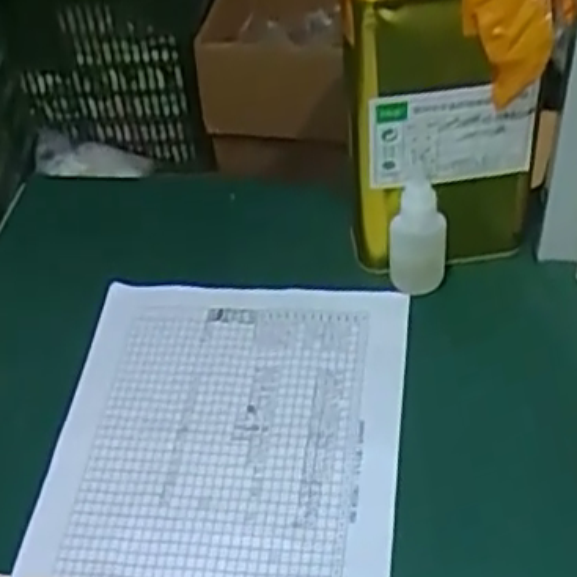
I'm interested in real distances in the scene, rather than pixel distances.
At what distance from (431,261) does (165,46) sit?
1174 millimetres

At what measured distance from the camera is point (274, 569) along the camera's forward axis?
49.8 cm

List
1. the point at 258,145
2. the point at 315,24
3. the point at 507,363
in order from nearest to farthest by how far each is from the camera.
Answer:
the point at 507,363 < the point at 258,145 < the point at 315,24

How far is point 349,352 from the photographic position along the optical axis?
0.60m

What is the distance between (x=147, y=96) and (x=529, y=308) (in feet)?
4.27

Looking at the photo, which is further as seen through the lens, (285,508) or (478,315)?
(478,315)

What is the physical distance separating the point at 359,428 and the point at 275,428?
1.99 inches

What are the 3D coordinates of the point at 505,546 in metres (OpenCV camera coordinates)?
(0.121, 0.144, 0.512)

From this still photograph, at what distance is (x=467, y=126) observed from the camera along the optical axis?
0.57 m

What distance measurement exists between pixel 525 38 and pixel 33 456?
1.554ft

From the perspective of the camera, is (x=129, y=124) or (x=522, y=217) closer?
(x=522, y=217)

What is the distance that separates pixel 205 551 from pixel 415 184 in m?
0.26

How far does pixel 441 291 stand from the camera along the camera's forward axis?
24.79 inches

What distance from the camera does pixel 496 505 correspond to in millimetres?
529

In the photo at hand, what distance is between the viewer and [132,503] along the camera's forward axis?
1.756 feet

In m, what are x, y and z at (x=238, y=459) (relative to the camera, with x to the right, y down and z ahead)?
(-0.030, 0.102, 0.549)

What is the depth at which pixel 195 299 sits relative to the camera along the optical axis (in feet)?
2.10

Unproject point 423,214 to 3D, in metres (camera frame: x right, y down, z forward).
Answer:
(0.085, -0.045, 0.597)

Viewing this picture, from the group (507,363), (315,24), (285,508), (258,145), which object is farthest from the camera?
(315,24)

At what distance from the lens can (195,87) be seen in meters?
1.73

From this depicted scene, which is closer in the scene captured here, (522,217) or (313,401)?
(313,401)

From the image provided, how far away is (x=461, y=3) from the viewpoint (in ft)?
1.71

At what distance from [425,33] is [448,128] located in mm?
56
